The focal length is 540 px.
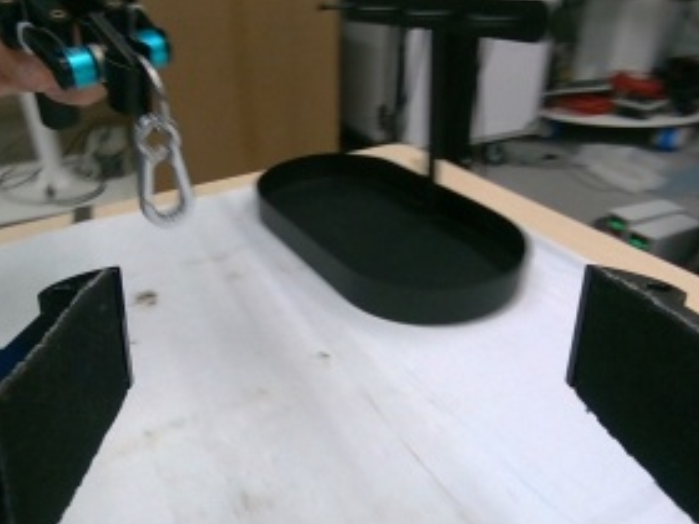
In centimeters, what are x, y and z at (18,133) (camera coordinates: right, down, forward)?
(-156.9, -61.3, 242.7)

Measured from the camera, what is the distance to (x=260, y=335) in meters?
0.373

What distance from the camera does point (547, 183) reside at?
243.1cm

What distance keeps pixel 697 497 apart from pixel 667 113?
10.509 ft

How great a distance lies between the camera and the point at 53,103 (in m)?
0.294

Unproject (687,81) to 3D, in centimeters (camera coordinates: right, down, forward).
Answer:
(172.0, -92.7, 298.5)

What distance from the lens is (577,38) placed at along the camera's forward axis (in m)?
3.017

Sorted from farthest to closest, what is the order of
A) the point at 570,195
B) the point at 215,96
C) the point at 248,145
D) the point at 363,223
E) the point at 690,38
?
1. the point at 690,38
2. the point at 570,195
3. the point at 248,145
4. the point at 215,96
5. the point at 363,223

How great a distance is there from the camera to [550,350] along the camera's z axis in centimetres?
36.3

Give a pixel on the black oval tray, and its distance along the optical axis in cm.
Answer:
(388, 243), 48.8 cm

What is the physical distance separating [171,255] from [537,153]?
256.6cm

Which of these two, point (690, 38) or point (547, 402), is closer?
point (547, 402)

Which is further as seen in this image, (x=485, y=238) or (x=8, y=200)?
(x=8, y=200)

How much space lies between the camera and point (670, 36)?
3.053 m

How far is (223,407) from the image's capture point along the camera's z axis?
31.3 centimetres

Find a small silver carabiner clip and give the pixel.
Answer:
(161, 168)

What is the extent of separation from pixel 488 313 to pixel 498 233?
104 mm

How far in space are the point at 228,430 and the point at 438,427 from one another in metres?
0.116

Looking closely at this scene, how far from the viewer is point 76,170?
227.2 cm
